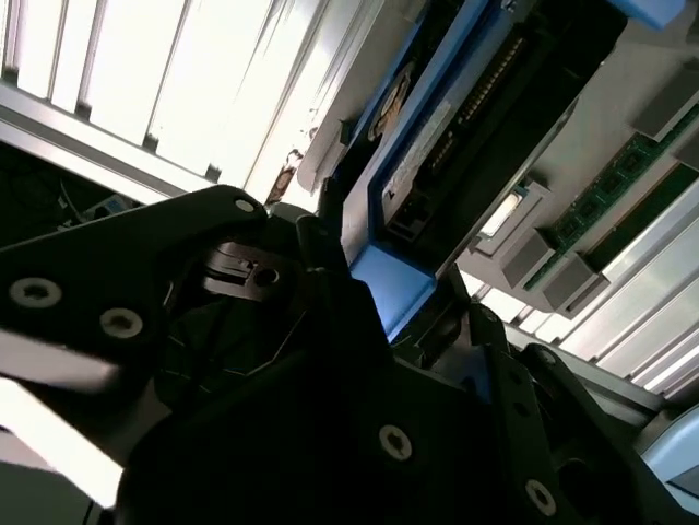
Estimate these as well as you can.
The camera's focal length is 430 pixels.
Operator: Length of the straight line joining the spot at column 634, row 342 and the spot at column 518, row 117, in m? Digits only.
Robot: 0.314
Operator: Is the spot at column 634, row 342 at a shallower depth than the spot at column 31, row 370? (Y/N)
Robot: N
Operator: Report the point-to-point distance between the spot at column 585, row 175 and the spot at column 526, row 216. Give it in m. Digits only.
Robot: 0.041
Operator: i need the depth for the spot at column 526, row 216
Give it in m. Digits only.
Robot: 0.260
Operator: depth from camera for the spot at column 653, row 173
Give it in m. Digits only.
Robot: 0.253
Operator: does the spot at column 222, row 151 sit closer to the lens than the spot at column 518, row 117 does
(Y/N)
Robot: N
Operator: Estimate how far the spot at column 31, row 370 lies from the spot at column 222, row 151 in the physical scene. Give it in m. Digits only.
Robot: 0.219
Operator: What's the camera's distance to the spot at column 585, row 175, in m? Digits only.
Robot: 0.255
